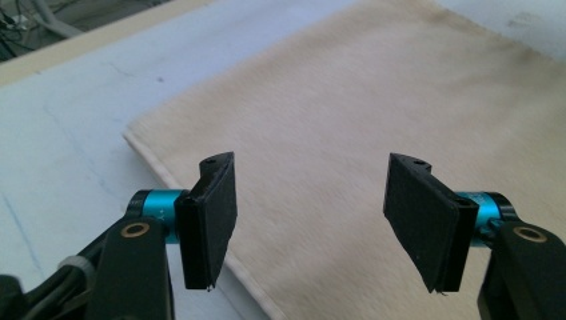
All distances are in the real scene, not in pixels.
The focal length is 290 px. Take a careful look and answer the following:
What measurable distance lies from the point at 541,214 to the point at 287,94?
207mm

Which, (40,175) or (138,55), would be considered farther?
(138,55)

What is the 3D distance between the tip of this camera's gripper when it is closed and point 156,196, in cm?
5.6

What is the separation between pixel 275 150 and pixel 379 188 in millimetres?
82

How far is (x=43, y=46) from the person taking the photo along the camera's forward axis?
1.394 metres

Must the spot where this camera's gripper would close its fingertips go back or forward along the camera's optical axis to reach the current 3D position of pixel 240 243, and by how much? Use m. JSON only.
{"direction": "forward", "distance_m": 0.069}

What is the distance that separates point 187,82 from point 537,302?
0.281 metres

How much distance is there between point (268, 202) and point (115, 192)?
0.109 metres

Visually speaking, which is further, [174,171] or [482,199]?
[174,171]

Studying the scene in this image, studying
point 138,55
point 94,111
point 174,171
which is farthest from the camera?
point 138,55

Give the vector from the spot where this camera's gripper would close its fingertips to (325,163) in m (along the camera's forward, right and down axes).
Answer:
(0.105, 0.022, -0.005)

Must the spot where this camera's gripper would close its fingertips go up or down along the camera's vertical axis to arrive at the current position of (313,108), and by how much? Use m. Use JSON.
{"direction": "up", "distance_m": 0.052}

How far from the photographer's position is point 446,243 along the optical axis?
0.232ft

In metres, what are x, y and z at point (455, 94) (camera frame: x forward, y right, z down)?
(0.265, 0.159, -0.061)

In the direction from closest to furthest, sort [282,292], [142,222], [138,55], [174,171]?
1. [142,222]
2. [282,292]
3. [174,171]
4. [138,55]

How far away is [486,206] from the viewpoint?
75mm

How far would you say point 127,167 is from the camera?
0.709 ft

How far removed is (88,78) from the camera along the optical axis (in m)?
0.278

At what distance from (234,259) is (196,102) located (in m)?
0.132

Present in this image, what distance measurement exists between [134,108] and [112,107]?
1.9cm

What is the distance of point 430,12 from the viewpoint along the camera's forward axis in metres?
0.321

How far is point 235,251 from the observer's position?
0.588 feet

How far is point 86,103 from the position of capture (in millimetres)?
257

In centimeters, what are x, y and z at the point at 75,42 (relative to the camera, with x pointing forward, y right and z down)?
(32.4, -23.5, -13.4)

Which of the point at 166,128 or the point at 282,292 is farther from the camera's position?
the point at 166,128

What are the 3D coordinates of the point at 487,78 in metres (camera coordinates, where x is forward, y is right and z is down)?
(0.276, 0.196, -0.079)

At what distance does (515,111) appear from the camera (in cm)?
25.4
